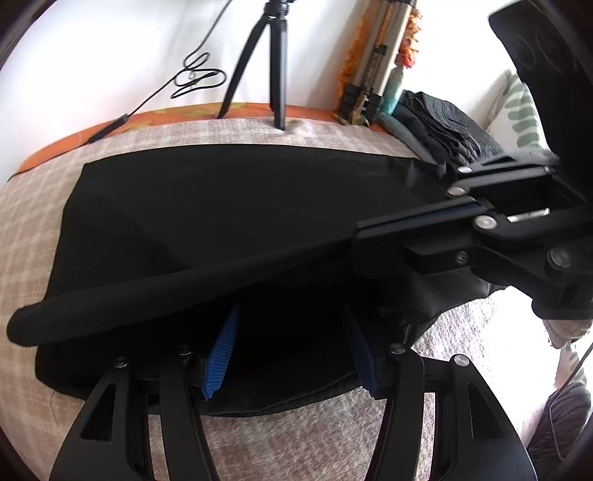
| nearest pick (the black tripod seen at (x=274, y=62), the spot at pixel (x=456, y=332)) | the spot at pixel (x=456, y=332) |
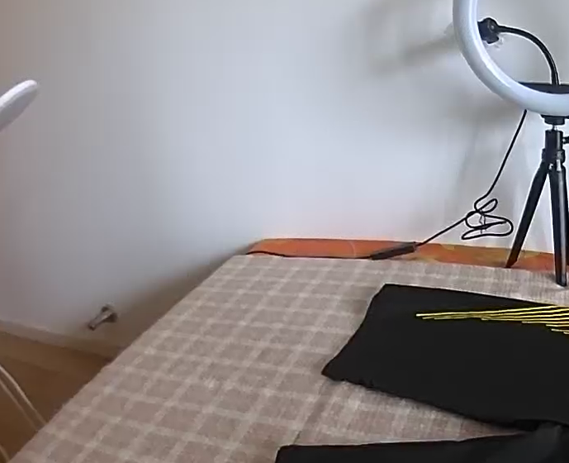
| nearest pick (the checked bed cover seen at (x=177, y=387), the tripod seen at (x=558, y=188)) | the checked bed cover |
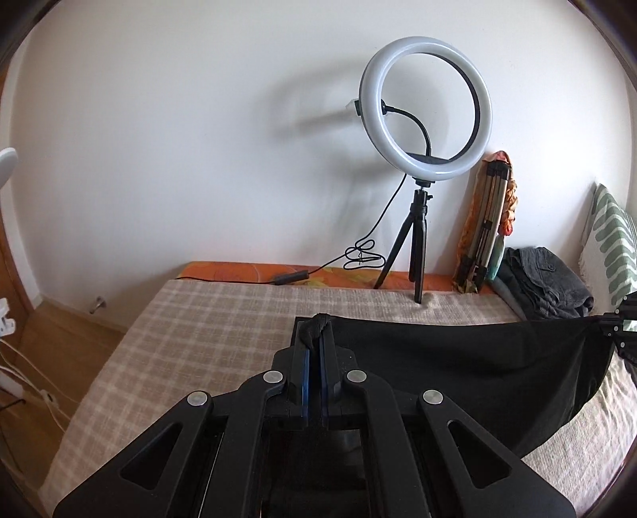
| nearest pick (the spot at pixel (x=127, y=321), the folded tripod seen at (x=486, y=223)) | the folded tripod seen at (x=486, y=223) |
